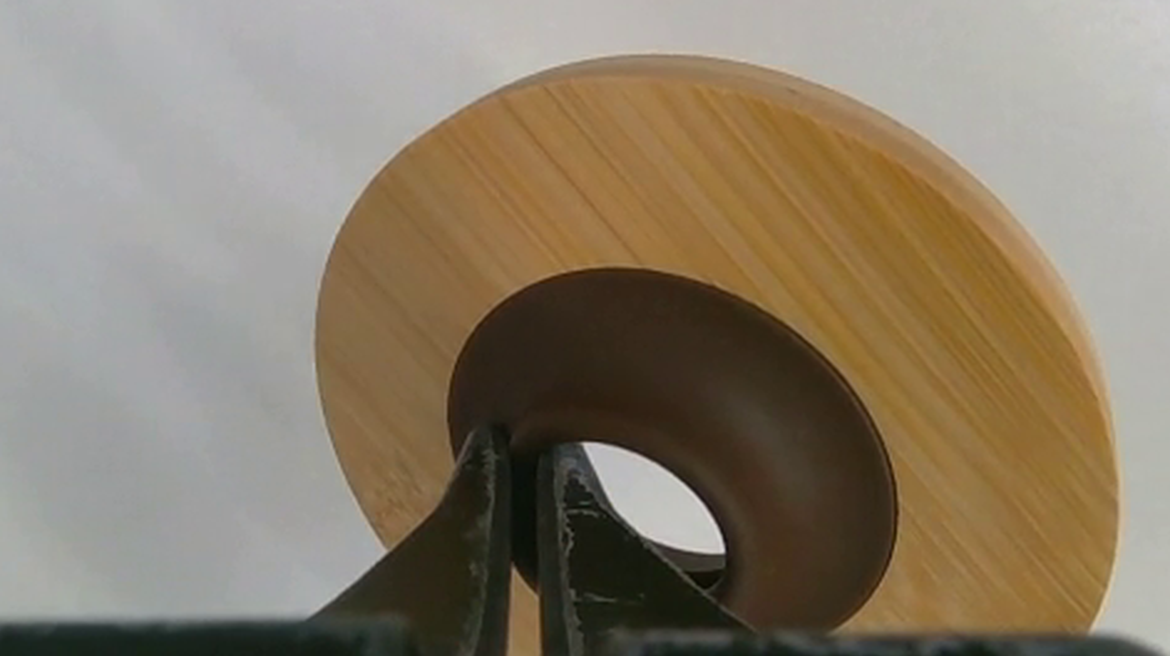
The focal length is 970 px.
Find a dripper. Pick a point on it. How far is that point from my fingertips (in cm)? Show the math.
Where the fingertips would meet: pixel (530, 446), depth ≈ 14.9 cm
Dripper: pixel (731, 401), depth ≈ 12.3 cm
Forward = object depth - fingertip depth = 12.3 - 14.9 = -2.6 cm
Right of the fingertips ≈ 2.6 cm
Down from the fingertips ≈ -0.9 cm
Distance = √(forward² + right² + down²) = √((-2.6)² + 2.6² + (-0.9)²) = 3.8 cm
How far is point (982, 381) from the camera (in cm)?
11.5
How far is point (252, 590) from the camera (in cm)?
34.3
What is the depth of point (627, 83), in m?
0.115
